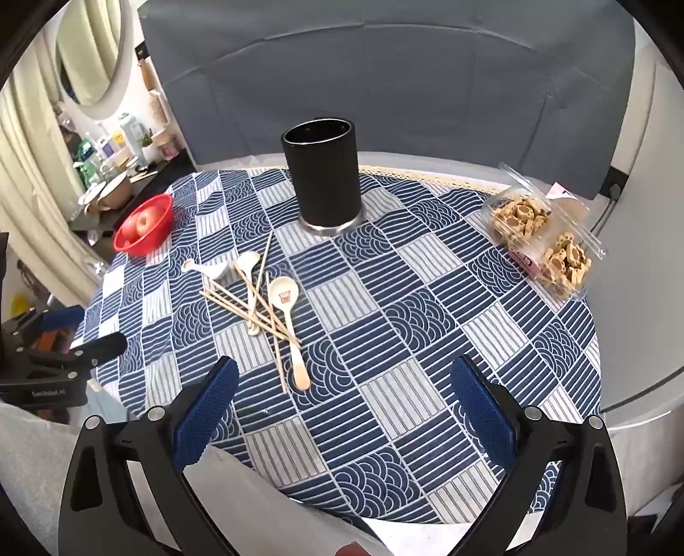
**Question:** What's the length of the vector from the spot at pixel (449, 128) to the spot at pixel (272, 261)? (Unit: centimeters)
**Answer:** Approximately 45.1 cm.

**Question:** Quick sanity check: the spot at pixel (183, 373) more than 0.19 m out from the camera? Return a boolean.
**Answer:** True

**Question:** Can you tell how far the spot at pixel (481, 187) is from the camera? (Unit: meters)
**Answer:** Approximately 0.466 m.

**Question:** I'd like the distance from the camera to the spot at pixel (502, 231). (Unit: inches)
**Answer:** Approximately 13.9 in.

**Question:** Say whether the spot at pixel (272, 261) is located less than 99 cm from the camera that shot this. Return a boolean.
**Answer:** True

